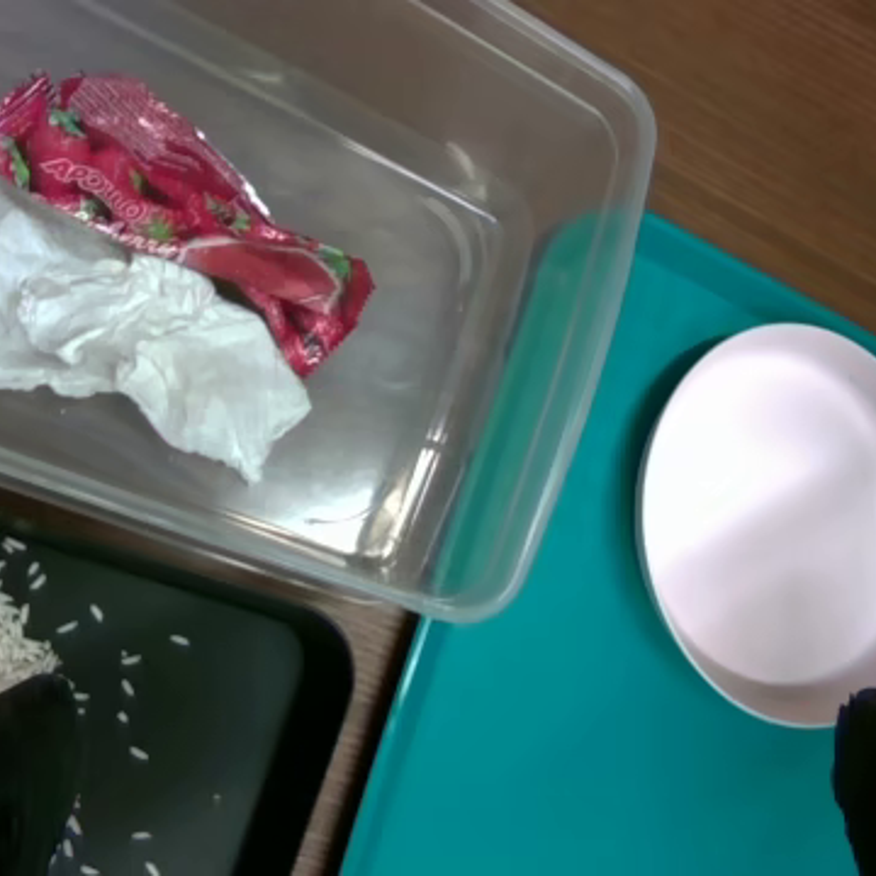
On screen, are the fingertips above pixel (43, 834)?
yes
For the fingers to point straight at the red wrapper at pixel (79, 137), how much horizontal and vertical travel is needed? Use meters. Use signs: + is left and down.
+0.122, -0.049
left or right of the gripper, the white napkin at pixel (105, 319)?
left
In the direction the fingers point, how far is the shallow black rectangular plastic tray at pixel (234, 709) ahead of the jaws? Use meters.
0.147
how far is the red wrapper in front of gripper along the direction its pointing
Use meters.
0.197
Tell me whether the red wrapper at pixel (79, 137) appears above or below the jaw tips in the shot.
above
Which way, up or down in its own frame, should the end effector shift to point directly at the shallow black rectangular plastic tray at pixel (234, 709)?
down
